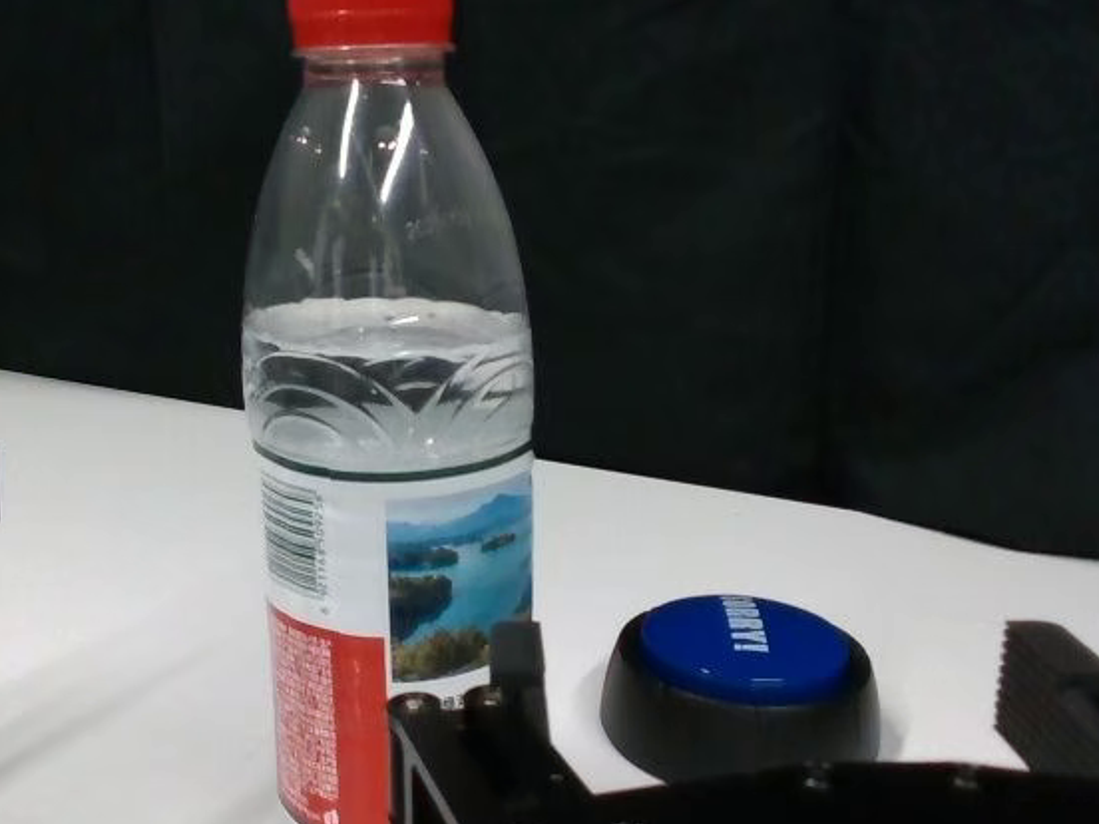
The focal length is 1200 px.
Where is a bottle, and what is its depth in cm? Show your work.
Pixel: (385, 329)
Edges: (257, 452), (528, 452)
Apparent size = 528 - 257 = 271 px
Physical size ~ 5.8 cm
Depth = focal length * physical size / apparent size = 1200 * 5.8 / 271 = 25.7 cm
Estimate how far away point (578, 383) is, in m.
0.650
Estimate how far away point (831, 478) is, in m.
0.621
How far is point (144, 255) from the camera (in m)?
0.736
